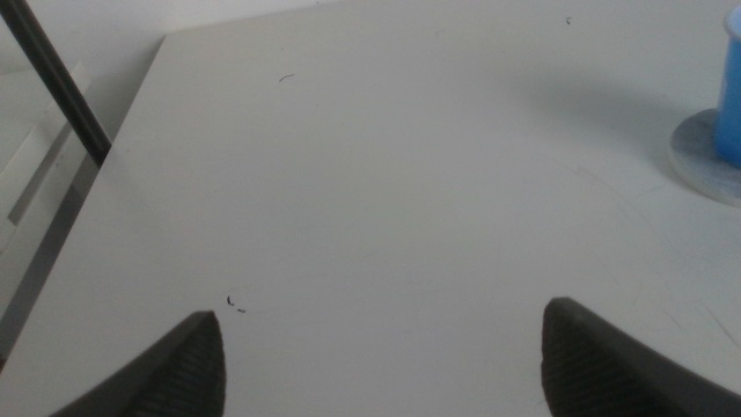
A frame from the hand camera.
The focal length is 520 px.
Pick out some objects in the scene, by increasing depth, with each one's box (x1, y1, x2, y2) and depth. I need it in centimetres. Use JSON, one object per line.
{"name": "round grey coaster", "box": [669, 109, 741, 207], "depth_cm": 30.7}
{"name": "black metal pole", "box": [0, 0, 111, 167], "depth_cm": 43.2}

